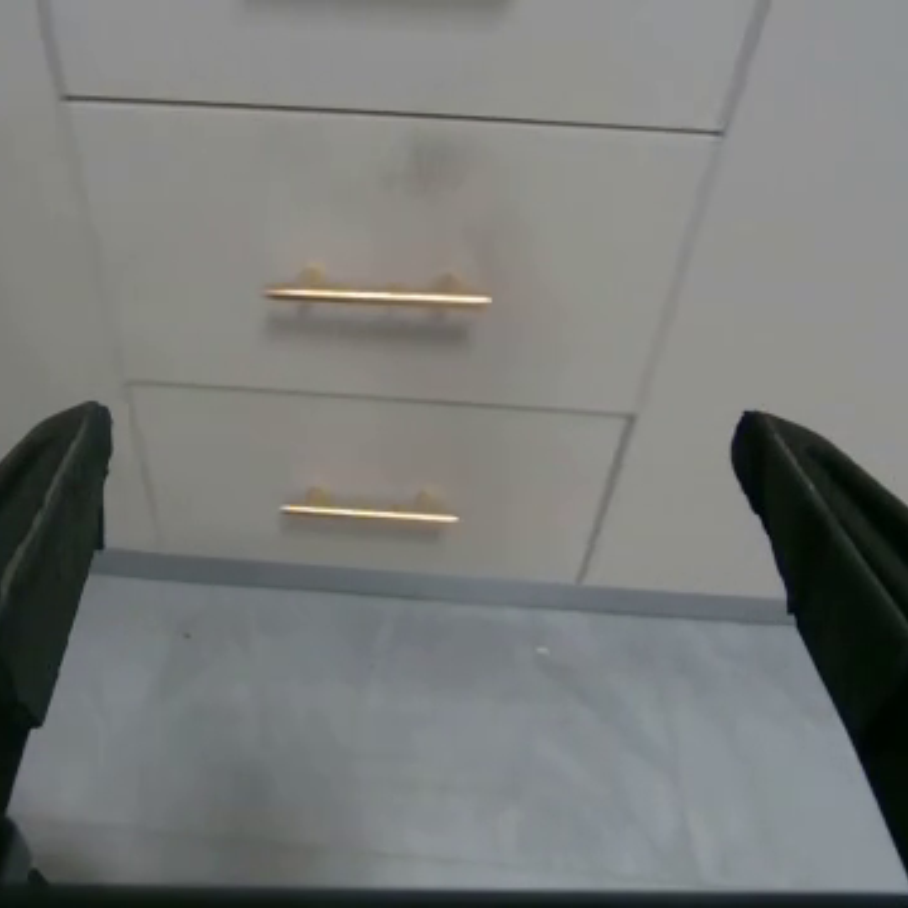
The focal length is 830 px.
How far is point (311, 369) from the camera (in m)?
0.65
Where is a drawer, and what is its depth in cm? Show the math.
Position in the image: (508, 467)
Edges: (149, 468), (600, 500)
Span in pixels = √((600 - 149)² + (500 - 468)²) = 452 px
Physical span ≈ 40.5 cm
Depth = focal length × physical span / span in pixels = 830 × 40.5 / 452 = 74.4 cm
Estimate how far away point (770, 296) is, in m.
0.58
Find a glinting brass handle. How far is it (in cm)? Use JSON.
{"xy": [311, 288], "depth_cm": 59.3}
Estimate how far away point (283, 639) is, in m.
0.81
